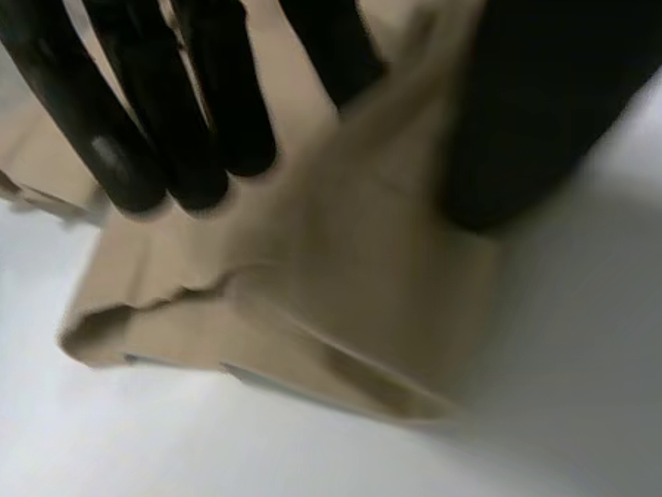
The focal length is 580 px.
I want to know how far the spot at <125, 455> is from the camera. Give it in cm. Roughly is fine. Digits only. 20
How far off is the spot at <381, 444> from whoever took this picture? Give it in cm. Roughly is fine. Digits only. 15
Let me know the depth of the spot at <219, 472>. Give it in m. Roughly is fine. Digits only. 0.17
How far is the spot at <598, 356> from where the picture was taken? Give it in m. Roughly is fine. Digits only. 0.14
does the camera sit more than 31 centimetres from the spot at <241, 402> No
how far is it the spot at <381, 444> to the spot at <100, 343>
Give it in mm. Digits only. 138
